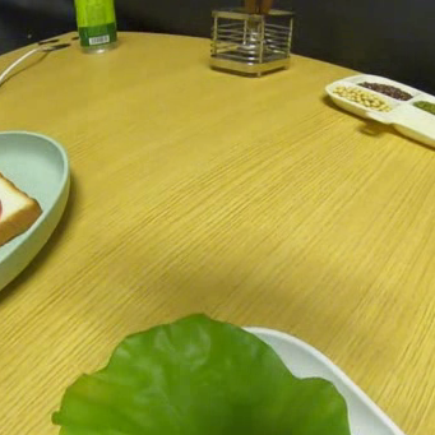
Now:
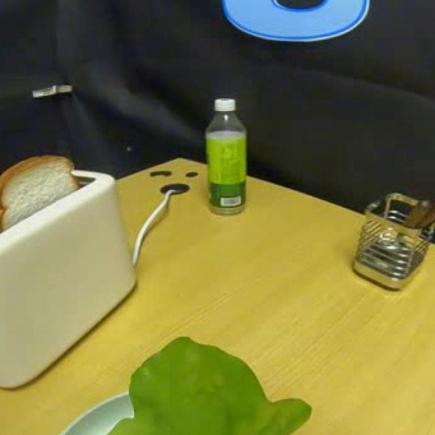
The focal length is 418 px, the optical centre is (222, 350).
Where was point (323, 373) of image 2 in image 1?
[145, 138]
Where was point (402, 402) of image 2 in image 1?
[232, 154]
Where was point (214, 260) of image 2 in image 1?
[71, 85]
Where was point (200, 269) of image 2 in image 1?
[54, 92]
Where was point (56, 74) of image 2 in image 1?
out of view
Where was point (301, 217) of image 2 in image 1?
[173, 51]
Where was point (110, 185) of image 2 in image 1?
out of view
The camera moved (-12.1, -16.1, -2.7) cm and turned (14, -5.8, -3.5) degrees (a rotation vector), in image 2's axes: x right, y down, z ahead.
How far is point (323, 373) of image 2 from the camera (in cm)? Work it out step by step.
Match in image 1: (145, 138)
Lens distortion: too large to triangulate
Depth ≈ 40.1 cm
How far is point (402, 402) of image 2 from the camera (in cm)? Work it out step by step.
Match in image 1: (232, 154)
Lens distortion: too large to triangulate
Depth ≈ 37.0 cm
